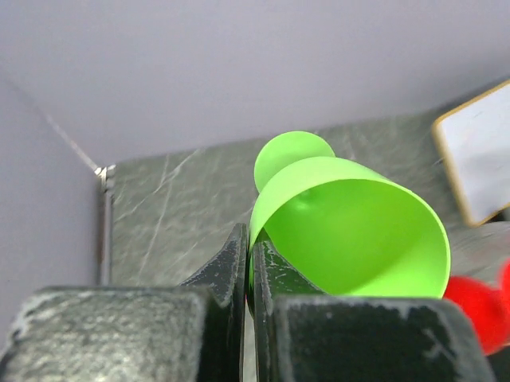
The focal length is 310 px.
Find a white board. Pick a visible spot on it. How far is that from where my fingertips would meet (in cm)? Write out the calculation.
Where the fingertips would meet: pixel (256, 232), depth ≈ 14.9 cm
White board: pixel (472, 134), depth ≈ 54.3 cm
Forward = object depth - fingertip depth = 54.3 - 14.9 = 39.4 cm
Right of the fingertips ≈ 38.2 cm
Down from the fingertips ≈ -12.1 cm
Total distance = sqrt(forward^2 + right^2 + down^2) = sqrt(39.4^2 + 38.2^2 + (-12.1)^2) = 56.2 cm
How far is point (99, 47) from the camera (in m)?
0.430
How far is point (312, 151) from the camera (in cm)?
26.7
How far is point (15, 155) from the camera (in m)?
0.421
